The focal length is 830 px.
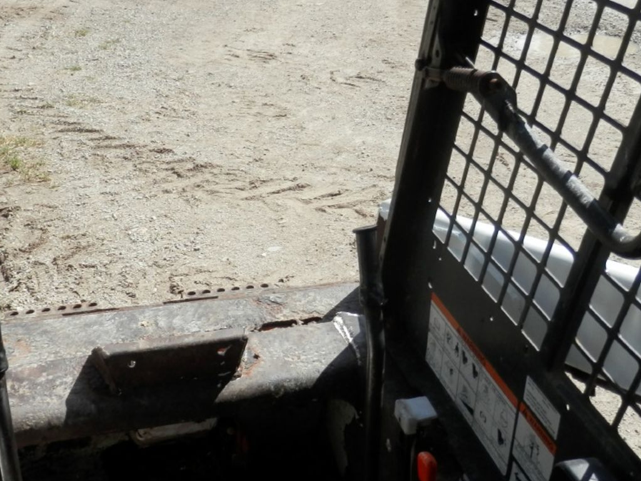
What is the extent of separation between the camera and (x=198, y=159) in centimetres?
446

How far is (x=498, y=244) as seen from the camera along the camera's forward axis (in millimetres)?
1840

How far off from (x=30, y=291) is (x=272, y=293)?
1.49 meters

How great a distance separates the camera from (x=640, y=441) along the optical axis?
2.73m

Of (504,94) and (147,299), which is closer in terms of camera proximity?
(504,94)

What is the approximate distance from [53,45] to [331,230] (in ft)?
10.2

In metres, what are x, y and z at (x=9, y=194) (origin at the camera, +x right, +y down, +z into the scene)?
(-1.54, -0.23, 3.99)

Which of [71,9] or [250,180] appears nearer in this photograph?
[250,180]

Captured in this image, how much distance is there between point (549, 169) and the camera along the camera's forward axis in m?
1.26

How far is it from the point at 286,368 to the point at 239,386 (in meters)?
0.13

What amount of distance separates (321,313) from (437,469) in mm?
573

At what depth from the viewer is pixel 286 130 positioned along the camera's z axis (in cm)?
480

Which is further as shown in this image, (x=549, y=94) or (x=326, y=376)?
(x=549, y=94)

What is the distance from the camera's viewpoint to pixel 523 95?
16.1ft

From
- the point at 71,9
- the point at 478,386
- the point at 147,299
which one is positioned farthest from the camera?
the point at 71,9

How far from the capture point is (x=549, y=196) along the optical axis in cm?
408

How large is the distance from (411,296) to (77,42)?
15.2 ft

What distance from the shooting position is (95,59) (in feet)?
18.6

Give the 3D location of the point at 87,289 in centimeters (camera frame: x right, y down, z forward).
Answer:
(-97, 21, 338)

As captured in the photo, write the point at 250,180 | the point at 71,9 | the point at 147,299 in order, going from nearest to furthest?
the point at 147,299 → the point at 250,180 → the point at 71,9

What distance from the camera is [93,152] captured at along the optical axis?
4446 mm

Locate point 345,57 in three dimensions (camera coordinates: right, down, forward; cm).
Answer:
(17, -127, 580)

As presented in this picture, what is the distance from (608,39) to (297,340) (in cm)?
423
